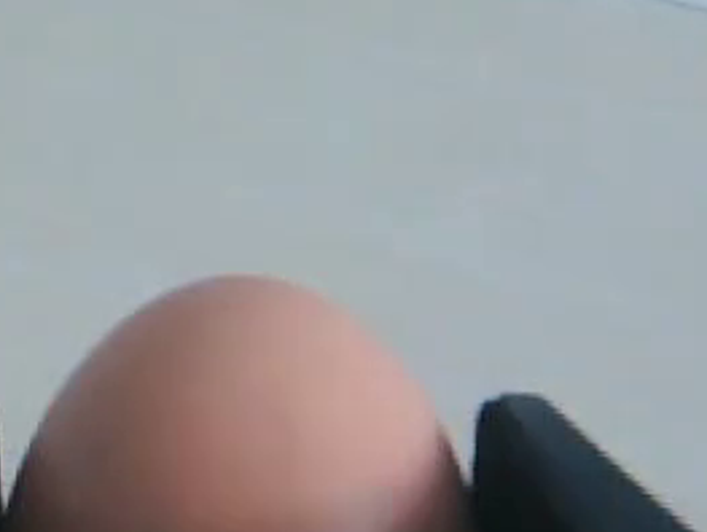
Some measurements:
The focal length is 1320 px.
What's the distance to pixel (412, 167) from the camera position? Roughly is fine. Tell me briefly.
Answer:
Estimated at 39 cm.
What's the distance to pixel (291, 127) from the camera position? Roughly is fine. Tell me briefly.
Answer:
Estimated at 39 cm.
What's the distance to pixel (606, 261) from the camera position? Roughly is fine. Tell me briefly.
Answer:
Estimated at 38 cm.
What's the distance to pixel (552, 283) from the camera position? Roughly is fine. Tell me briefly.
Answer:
Estimated at 37 cm.
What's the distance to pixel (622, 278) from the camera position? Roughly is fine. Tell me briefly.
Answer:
Estimated at 38 cm.
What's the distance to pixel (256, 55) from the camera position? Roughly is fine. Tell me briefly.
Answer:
Estimated at 41 cm.
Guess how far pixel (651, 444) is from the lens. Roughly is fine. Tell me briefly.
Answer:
Maybe 35 cm.
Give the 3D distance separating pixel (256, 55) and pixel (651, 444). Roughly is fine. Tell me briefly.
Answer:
Somewhere around 16 cm.
